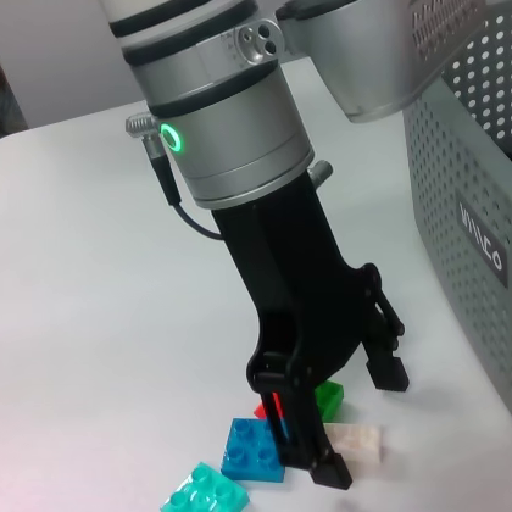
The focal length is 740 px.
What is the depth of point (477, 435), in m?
0.37
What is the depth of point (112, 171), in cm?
63.7
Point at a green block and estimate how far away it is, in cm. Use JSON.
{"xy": [329, 395], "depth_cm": 39.2}
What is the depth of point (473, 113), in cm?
49.6
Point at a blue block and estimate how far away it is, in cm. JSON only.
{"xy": [250, 457], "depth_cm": 37.4}
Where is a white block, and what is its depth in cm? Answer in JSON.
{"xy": [356, 441], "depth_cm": 36.8}
